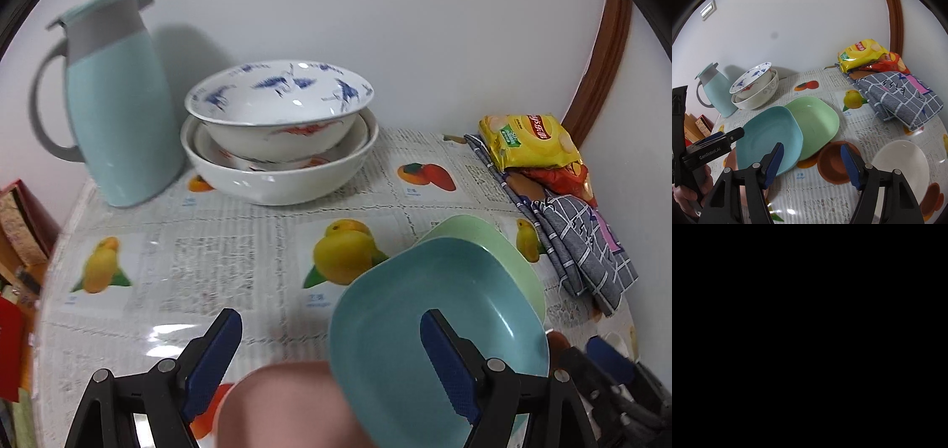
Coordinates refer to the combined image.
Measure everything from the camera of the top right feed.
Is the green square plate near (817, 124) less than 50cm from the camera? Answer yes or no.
yes
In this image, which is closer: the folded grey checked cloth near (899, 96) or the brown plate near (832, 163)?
Going with the brown plate.
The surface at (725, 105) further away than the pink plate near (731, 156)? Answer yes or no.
yes
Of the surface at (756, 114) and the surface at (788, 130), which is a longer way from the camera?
My answer is the surface at (756, 114).
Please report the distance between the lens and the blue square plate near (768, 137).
20.2cm.
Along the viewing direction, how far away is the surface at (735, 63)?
Looks like 33.1cm.
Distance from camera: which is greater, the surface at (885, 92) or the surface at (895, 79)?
The surface at (895, 79) is the more distant one.
